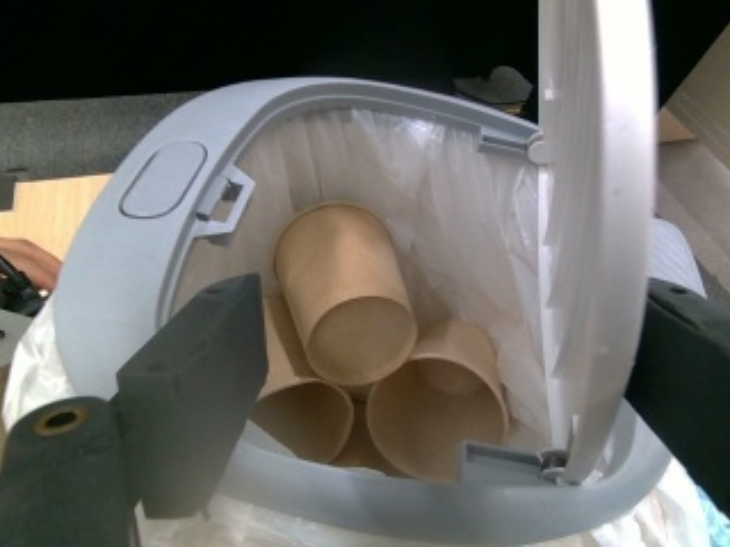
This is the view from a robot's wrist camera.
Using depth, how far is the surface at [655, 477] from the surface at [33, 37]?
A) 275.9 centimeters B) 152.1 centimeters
B) 152.1 centimeters
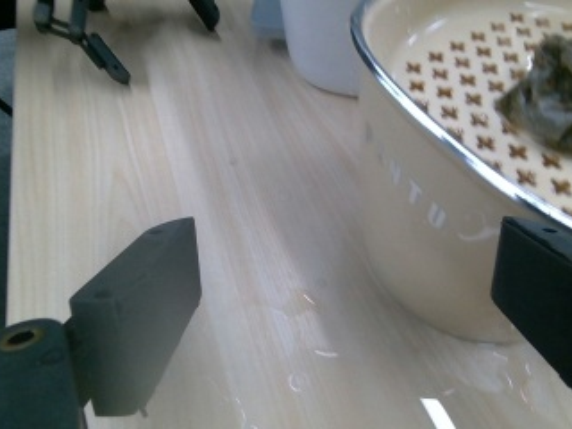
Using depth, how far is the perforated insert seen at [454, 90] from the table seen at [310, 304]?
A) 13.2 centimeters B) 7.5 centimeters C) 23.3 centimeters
A) 13.2 centimeters
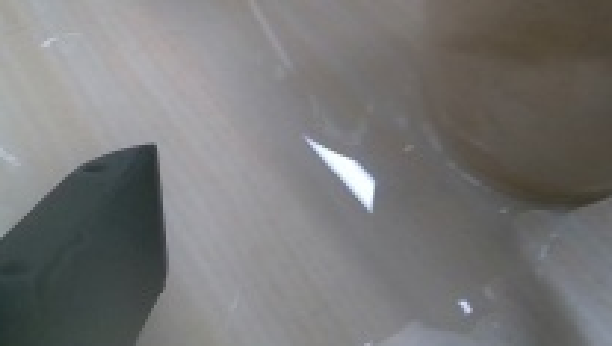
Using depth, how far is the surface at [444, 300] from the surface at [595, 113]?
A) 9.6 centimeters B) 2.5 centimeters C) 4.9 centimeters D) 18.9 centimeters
C) 4.9 centimeters
